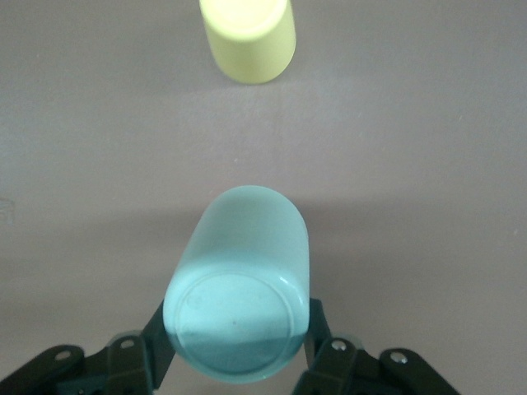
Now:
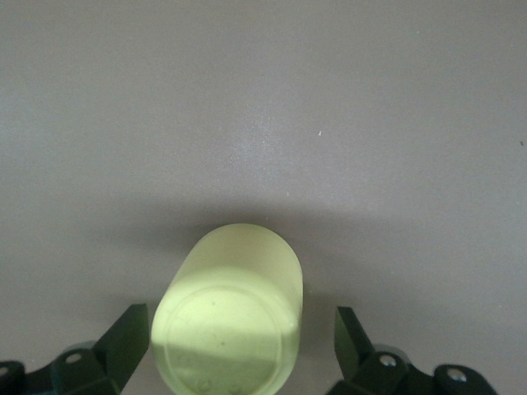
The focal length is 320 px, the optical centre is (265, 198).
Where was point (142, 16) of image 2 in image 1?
out of view
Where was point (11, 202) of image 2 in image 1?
[78, 27]
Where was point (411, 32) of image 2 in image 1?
out of view
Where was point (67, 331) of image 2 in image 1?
[141, 107]
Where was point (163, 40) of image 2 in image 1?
out of view
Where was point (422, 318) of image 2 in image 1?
[383, 30]
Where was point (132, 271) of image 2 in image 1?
[173, 52]
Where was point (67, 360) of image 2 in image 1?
on the gripper
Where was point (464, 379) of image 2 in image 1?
on the gripper
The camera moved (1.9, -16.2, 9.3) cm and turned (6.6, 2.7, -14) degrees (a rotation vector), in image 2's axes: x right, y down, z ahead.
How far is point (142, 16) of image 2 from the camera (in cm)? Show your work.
Same point in image 1: out of view, so can't triangulate
Estimated depth: about 20.0 cm
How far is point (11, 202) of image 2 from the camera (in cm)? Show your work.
Same point in image 1: (78, 27)
Lens distortion: small
Corrected for the turn = (78, 27) rotated by (-6.6, -2.7, 14) degrees = (111, 28)
Parallax in y = 28 - 202 = -174 px
Pixels from centre = 28 - 198 = -170 px
Depth = (focal length * move down - pixels from centre * move ahead) / parallax = (320 * (-16.2) - (-170) * 9.3) / (-174) = (-5184 - (-1581)) / (-174) = -3603 / (-174) = 20.7 cm
